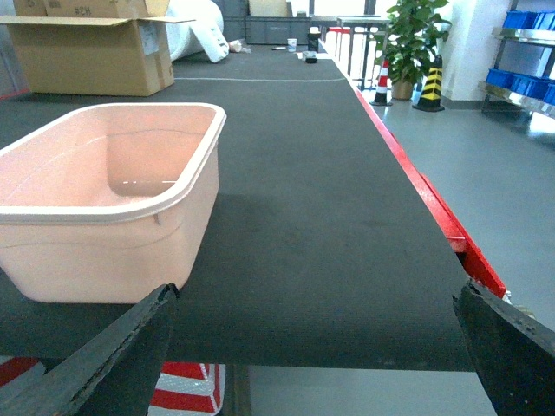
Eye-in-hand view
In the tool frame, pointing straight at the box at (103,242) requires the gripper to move down.
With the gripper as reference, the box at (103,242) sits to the left.
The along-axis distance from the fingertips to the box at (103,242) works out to 18.2 centimetres.
